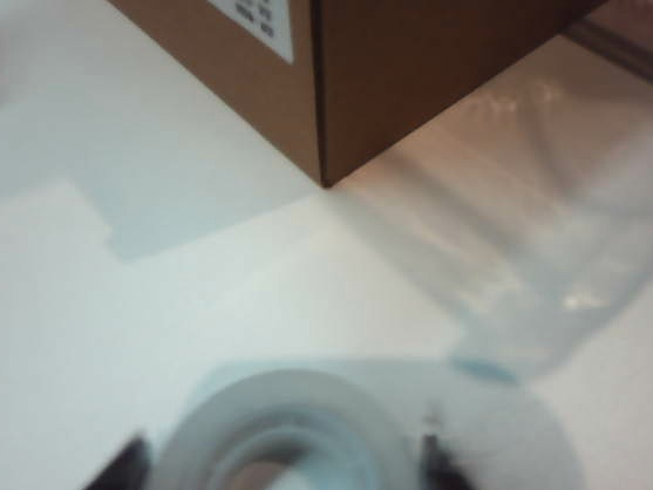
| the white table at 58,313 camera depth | 5.1 in |
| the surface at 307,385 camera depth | 4.5 in |
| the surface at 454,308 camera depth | 5.1 in |
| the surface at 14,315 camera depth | 5.1 in |
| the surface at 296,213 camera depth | 5.7 in |
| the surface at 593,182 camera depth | 5.9 in |
